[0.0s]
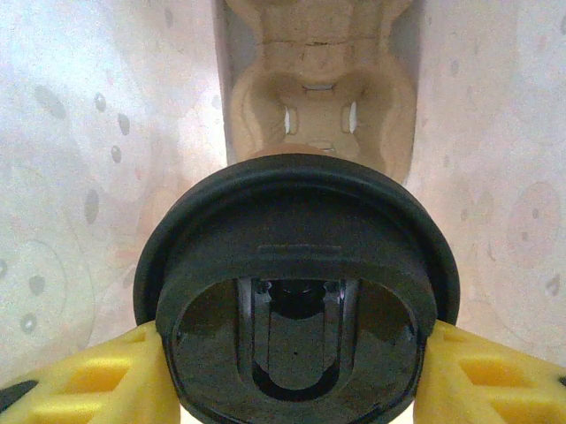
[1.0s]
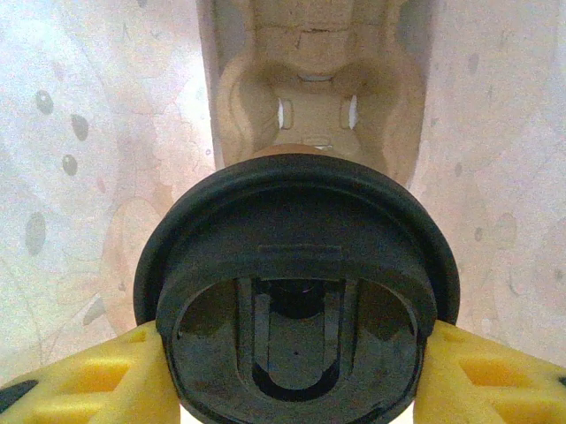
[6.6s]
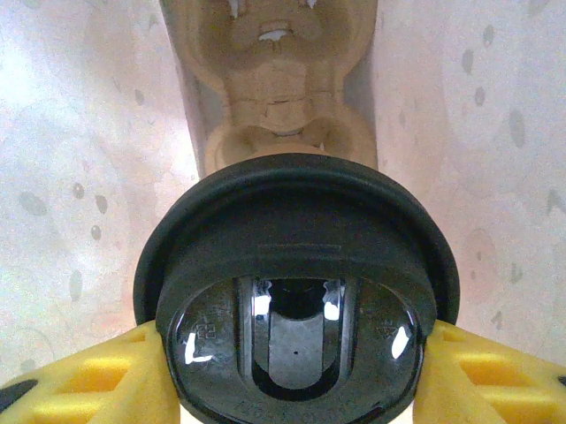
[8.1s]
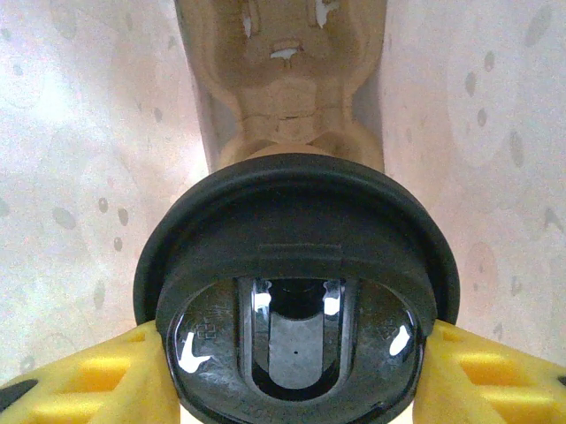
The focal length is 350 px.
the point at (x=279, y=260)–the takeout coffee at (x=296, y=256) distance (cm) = 0.4
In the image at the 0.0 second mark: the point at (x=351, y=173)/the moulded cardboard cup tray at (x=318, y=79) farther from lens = moulded cardboard cup tray at (x=318, y=79)
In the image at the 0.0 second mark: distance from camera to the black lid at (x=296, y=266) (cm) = 6.5
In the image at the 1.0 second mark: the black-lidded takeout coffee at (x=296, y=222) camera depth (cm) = 7.1
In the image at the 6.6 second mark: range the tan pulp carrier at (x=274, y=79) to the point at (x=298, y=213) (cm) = 13.8
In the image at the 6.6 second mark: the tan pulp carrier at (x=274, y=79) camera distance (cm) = 19.2
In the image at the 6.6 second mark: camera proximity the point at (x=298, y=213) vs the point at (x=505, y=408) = point at (x=505, y=408)
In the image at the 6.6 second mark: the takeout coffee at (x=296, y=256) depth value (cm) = 6.6
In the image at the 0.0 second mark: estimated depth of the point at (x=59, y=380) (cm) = 6.5
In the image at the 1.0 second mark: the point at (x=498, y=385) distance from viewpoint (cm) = 7.0
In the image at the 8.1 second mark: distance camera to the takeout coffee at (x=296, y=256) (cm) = 6.9
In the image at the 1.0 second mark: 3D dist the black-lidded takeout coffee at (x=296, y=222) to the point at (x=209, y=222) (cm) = 2.1
